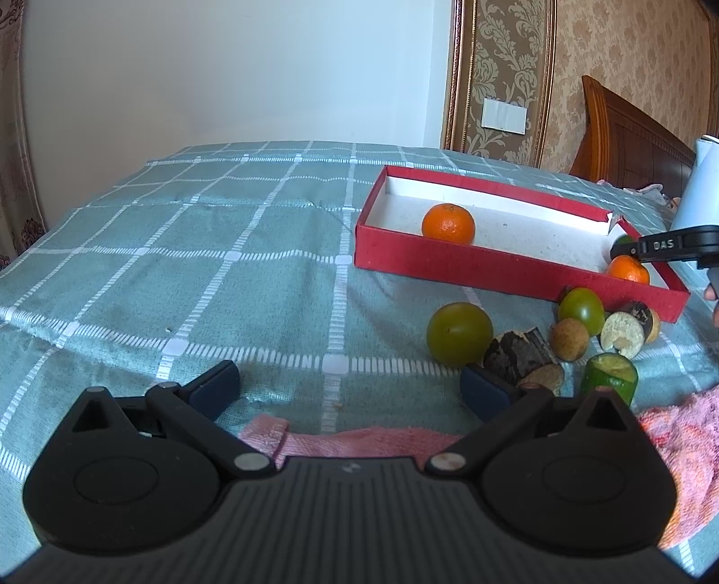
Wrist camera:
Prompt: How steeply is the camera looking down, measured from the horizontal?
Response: about 36 degrees

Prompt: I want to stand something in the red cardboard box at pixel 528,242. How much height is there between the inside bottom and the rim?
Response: about 3.1 cm

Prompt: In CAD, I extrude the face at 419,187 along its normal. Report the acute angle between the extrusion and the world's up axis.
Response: about 72 degrees

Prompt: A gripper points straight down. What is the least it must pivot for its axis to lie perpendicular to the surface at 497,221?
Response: about 1 degree

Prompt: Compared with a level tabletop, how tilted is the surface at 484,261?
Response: about 86 degrees

